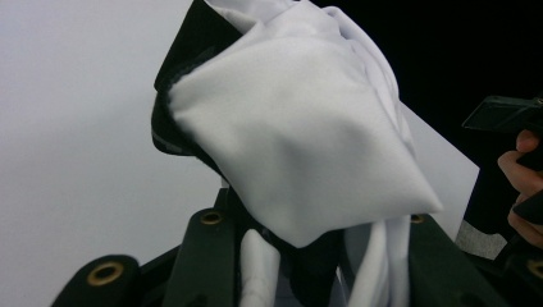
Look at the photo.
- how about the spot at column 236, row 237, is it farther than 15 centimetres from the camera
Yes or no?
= no
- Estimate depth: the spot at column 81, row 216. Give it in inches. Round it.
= 8
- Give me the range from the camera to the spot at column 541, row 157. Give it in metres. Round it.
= 0.20
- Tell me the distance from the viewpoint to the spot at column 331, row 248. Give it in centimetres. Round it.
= 7
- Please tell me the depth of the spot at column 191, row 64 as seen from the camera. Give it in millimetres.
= 75
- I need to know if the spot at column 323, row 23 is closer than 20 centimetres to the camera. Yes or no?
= yes
